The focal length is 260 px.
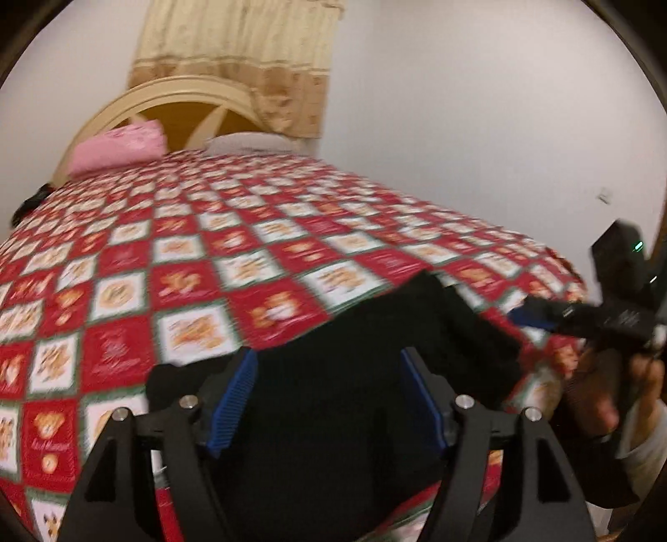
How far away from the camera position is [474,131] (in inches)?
44.63

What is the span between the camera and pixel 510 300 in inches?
11.52

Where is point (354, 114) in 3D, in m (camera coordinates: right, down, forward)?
(0.246, -1.478, 1.863)

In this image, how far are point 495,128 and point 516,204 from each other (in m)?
0.455

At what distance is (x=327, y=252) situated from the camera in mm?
396

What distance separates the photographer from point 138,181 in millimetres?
684

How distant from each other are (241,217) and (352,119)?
76.12 inches

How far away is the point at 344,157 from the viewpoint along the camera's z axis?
2064 mm

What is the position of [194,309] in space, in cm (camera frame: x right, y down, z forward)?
(-15.1, 3.0, 26.4)

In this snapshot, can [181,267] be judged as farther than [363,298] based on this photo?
Yes

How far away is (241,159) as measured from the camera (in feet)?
3.712

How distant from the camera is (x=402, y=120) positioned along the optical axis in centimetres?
155.2

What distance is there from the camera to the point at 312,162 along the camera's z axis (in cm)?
125.8

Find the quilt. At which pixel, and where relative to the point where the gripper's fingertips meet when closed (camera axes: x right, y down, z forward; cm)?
[187, 271], offset (-19.3, -5.3, 18.9)

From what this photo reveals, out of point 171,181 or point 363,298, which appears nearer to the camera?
point 363,298

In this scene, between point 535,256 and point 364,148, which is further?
point 364,148

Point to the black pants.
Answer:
[375, 375]

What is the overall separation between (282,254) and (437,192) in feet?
4.850

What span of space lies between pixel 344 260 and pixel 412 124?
1.684m
